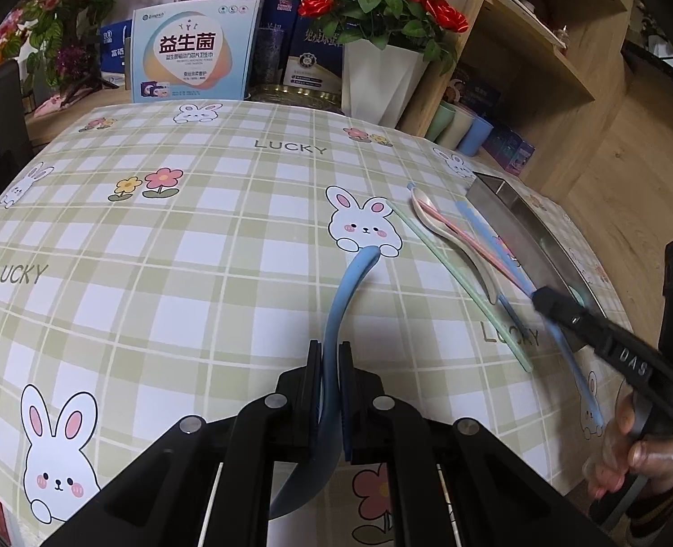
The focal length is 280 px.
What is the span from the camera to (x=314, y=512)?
10.4cm

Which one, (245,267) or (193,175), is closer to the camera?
(245,267)

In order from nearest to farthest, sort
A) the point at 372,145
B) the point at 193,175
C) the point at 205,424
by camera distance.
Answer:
1. the point at 205,424
2. the point at 193,175
3. the point at 372,145

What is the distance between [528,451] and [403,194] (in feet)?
0.979

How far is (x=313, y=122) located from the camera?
1.290 ft

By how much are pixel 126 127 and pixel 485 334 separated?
0.526m

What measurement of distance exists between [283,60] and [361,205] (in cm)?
55.9

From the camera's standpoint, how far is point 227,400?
0.431ft

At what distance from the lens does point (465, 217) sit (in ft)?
1.075

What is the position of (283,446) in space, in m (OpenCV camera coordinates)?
(-0.014, 0.047, 0.063)

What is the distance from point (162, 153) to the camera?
10.01 inches

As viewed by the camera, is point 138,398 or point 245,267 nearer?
point 138,398

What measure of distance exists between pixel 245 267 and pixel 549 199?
0.805 metres

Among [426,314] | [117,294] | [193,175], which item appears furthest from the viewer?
[193,175]

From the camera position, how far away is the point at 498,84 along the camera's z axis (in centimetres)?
63.6

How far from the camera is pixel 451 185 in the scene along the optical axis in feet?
1.241

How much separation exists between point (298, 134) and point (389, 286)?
10.26 inches

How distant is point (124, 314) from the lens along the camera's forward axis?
14.0 centimetres

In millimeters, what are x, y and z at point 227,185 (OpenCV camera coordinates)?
(-104, -86, 243)

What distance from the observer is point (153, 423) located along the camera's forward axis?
0.356ft

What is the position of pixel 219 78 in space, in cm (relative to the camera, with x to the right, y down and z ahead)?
(-23.3, -39.6, 42.0)

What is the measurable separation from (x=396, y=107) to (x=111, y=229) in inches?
19.97

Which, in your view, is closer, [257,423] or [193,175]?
[257,423]
